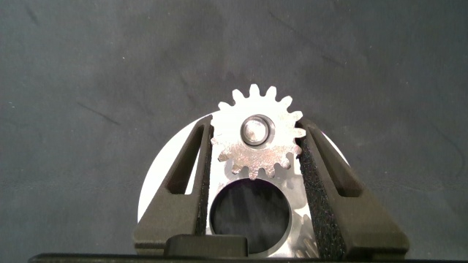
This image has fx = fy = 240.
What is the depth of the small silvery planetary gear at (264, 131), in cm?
10.5
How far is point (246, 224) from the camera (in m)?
0.15
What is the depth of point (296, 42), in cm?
15.4
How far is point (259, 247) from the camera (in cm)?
15.0
